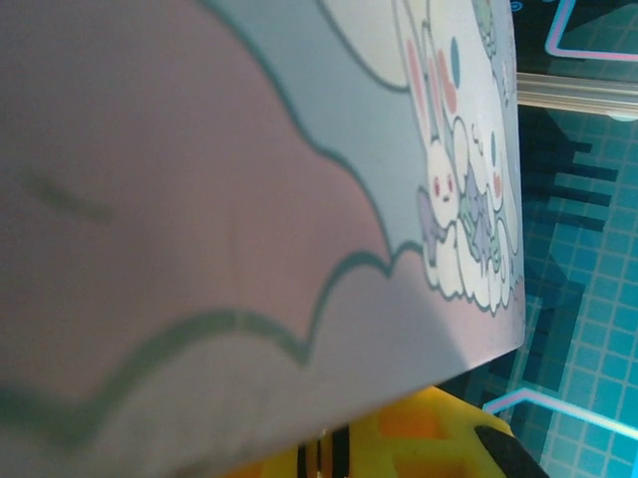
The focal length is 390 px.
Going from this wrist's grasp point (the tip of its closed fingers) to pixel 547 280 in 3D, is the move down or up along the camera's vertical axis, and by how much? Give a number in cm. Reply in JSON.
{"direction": "down", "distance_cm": 3.5}

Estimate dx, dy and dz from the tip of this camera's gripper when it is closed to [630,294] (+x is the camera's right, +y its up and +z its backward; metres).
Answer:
(0.478, -0.052, -0.498)

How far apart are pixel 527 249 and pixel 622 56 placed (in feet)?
1.028

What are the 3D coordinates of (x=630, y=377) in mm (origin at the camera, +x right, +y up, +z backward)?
(465, -208, -573)

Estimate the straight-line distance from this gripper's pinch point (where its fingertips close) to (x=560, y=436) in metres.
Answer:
0.674

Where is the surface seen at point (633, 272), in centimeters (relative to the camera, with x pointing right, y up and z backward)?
(48.7, -5.3, -59.4)

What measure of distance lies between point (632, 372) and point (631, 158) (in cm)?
33.5

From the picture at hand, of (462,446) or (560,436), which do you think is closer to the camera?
(462,446)

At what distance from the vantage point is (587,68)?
1.996 ft

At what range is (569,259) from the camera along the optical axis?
626 millimetres

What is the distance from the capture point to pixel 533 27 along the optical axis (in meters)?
0.563

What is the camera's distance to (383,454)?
5.5 cm

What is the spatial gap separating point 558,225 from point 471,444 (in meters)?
0.695

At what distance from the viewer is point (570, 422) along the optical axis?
0.587 m

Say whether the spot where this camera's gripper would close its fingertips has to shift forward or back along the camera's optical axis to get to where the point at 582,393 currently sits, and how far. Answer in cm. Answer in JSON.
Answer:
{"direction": "forward", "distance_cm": 49.5}

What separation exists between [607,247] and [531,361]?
0.718 ft

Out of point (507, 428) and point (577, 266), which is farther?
point (577, 266)

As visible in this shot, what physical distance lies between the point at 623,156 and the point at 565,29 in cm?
23.1

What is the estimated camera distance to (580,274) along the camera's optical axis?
61.7 cm

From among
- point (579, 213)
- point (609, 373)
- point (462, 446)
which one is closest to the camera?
point (462, 446)

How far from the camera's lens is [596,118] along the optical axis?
0.645m

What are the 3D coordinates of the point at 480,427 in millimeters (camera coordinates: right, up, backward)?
(26, -30, -61)

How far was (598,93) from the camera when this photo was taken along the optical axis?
62.9 cm

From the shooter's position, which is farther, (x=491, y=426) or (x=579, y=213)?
(x=579, y=213)

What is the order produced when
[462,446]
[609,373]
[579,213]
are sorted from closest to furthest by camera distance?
[462,446] → [609,373] → [579,213]

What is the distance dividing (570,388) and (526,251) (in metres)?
0.222

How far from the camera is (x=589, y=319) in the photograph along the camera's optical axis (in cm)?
60.3
